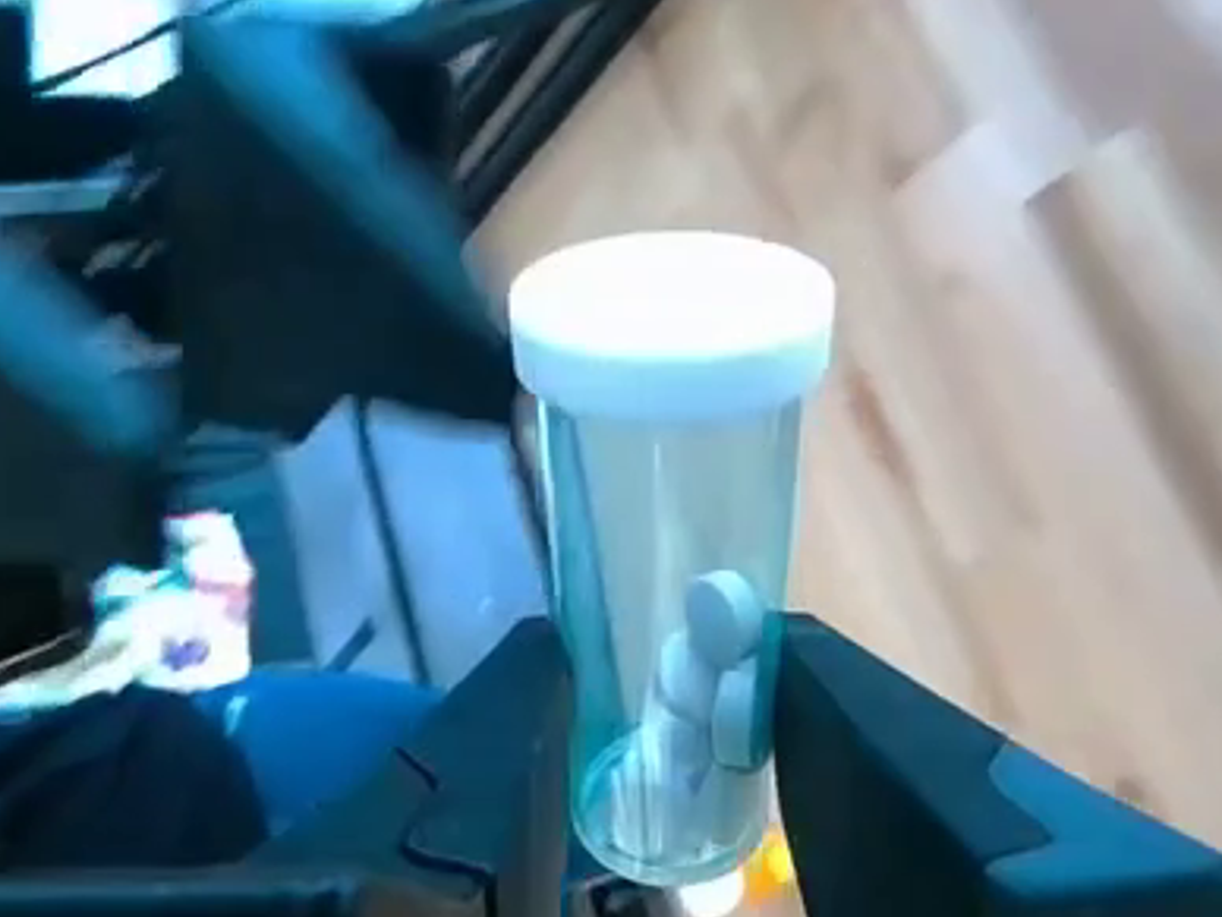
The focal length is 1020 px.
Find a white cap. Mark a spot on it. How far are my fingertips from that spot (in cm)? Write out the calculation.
Where the fingertips would meet: at (680, 656), depth ≈ 10.9 cm
White cap: at (669, 322), depth ≈ 7.6 cm
Ahead = object depth - fingertip depth = 7.6 - 10.9 = -3.3 cm
Right of the fingertips ≈ -0.4 cm
Down from the fingertips ≈ -3.0 cm
Total distance = √(ahead² + right² + down²) = √((-3.3)² + (-0.4)² + (-3.0)²) = 4.5 cm
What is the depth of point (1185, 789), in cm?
34.0
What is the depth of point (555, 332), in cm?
7.6
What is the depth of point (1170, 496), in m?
0.344
